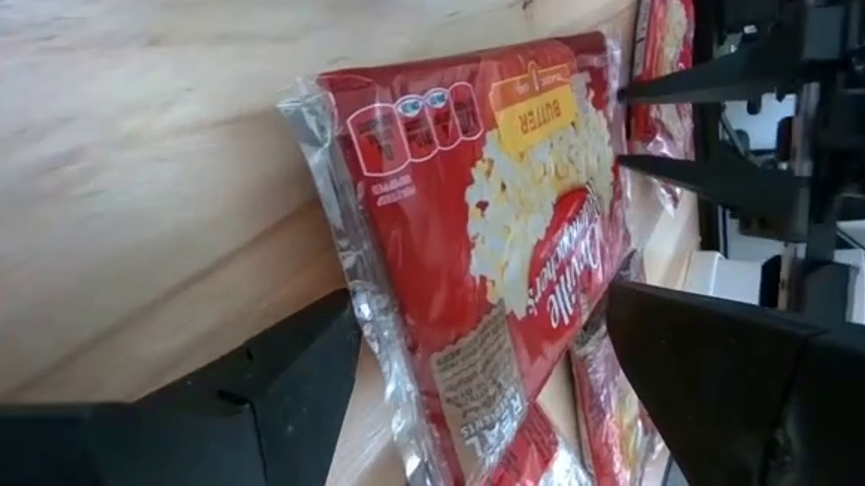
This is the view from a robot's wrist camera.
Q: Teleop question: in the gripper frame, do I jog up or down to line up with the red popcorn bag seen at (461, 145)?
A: up
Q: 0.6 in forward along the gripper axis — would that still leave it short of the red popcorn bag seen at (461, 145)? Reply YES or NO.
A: YES
